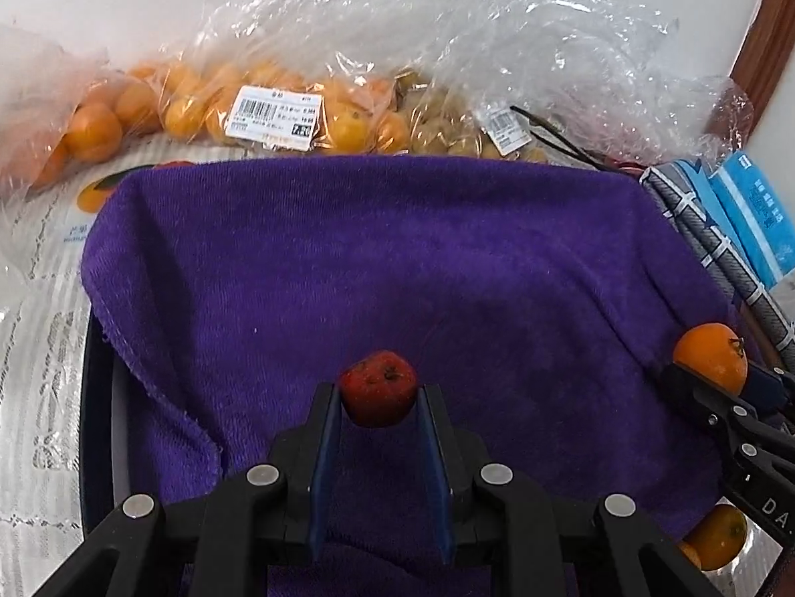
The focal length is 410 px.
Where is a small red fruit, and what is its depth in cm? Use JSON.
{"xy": [378, 387], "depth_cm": 11.4}
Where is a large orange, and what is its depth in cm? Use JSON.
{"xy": [712, 351], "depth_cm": 14.0}
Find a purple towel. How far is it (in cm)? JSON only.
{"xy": [534, 290], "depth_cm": 20.6}
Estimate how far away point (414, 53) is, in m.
0.270
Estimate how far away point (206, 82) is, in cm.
23.1
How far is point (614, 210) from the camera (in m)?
0.244
